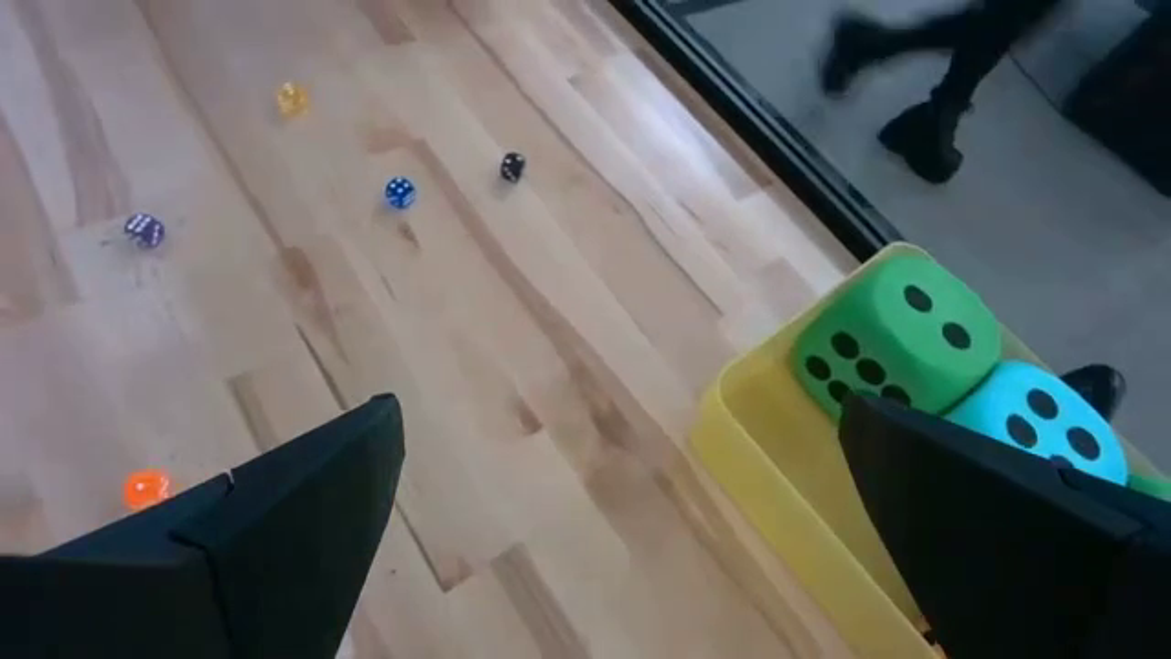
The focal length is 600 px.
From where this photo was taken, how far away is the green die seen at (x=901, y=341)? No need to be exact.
31 cm
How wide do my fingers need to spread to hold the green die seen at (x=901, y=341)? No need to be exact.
10 cm
